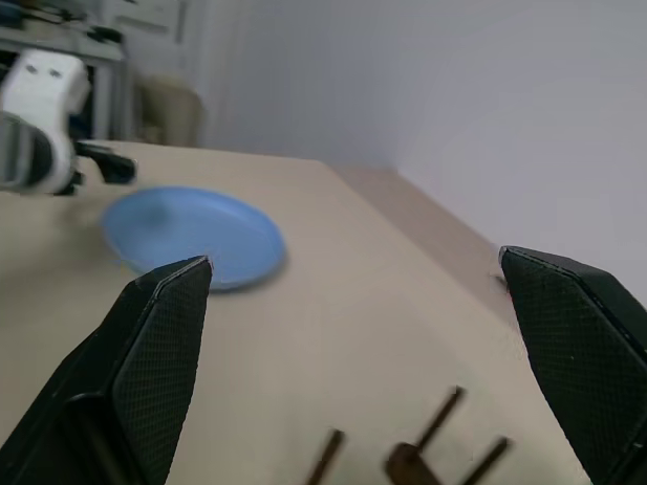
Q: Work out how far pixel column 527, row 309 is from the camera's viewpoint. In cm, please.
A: 9.2 cm
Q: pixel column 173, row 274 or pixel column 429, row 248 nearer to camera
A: pixel column 173, row 274
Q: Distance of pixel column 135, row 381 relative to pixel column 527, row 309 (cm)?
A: 8.0 cm
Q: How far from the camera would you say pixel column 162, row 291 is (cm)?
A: 7.4 cm
